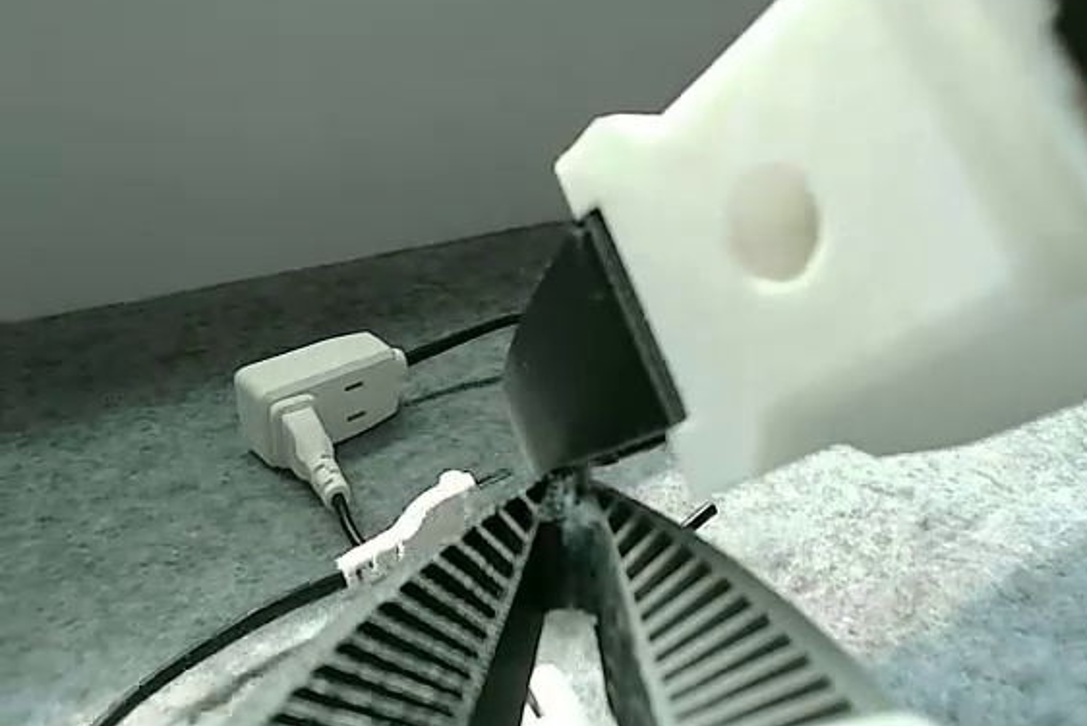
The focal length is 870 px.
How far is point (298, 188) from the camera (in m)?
0.403
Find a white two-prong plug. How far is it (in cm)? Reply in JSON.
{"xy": [312, 397], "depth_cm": 26.5}
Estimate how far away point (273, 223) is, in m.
0.402
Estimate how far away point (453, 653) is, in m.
0.093
